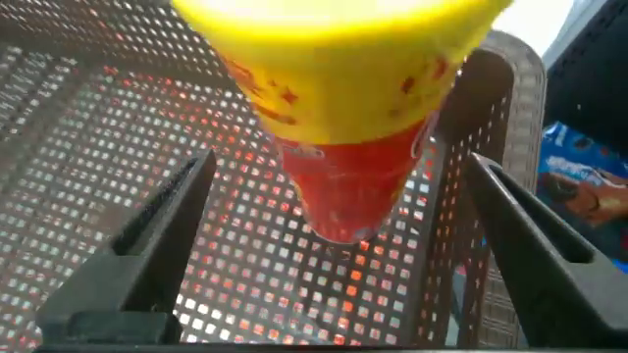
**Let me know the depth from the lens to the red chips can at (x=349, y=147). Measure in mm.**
73 millimetres.

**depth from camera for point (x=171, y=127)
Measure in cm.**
Looks like 28.1 centimetres.

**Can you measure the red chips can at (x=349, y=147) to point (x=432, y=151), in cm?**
They're about 19.5 centimetres apart.

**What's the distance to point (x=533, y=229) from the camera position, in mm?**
88 millimetres from the camera.

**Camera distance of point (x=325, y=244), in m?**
I'd estimate 0.232 metres.

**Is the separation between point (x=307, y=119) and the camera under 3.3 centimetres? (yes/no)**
no

